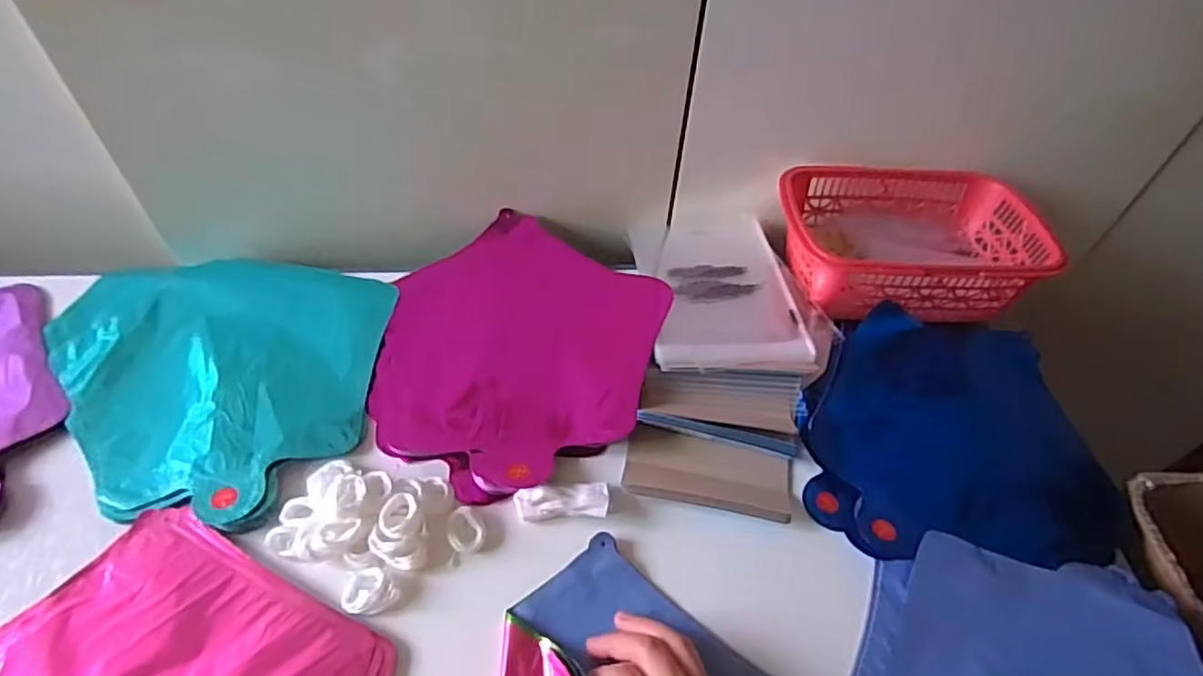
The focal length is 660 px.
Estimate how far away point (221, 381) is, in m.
0.475
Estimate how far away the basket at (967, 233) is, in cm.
57.2
